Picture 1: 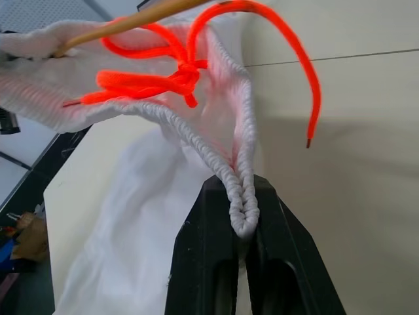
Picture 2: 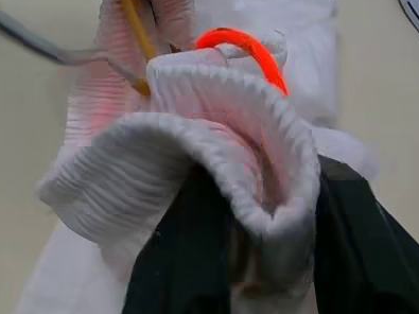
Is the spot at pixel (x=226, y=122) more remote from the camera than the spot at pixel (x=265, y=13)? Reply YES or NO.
NO.
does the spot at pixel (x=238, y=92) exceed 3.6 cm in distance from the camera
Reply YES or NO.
YES.
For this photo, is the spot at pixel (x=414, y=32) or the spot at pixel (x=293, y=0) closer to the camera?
The spot at pixel (x=293, y=0).
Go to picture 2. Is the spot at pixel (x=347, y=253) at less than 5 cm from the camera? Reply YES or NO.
NO.
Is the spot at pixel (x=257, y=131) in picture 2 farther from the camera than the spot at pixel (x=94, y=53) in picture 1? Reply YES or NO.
NO.
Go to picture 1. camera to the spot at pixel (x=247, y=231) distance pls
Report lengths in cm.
Approximately 6.1 cm.
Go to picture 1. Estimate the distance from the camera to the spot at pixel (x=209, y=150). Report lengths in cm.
Approximately 7.7 cm.
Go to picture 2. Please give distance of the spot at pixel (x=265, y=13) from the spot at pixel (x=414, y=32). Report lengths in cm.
Approximately 22.6 cm.
